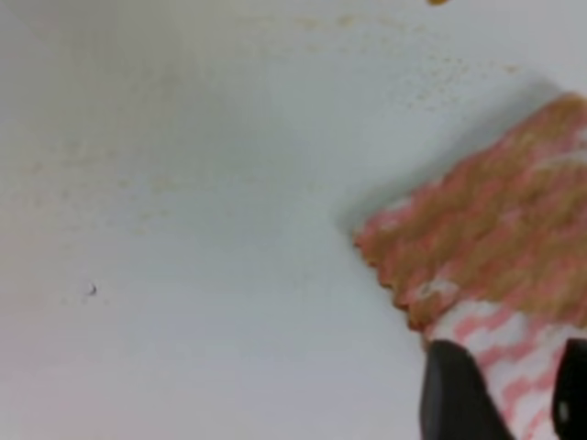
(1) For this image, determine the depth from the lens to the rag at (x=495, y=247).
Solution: Roughly 23.5 cm
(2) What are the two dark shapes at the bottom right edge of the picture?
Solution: The gripper's fingers
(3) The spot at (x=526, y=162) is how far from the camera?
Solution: Roughly 24.3 cm
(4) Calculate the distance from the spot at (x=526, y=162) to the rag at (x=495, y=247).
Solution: Roughly 4.1 cm
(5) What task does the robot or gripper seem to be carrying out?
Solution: It seems to be wiping a dirty surface clean with a cloth.
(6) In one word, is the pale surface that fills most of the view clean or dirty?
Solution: Dirty
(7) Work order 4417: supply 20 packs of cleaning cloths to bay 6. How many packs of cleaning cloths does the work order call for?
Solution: The work order calls for 20 packs of cleaning cloths.
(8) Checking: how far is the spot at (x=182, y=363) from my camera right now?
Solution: Roughly 26.5 cm
